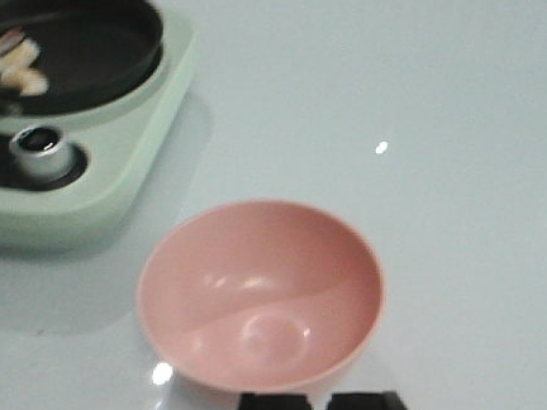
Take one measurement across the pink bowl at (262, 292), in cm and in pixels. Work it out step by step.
Actual size ≈ 13.3 cm
Edges: (138, 296), (383, 296)
Size in the image = 383 - 138 = 245 px
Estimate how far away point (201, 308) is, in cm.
37.6
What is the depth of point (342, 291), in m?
0.387
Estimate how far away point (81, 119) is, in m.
0.430
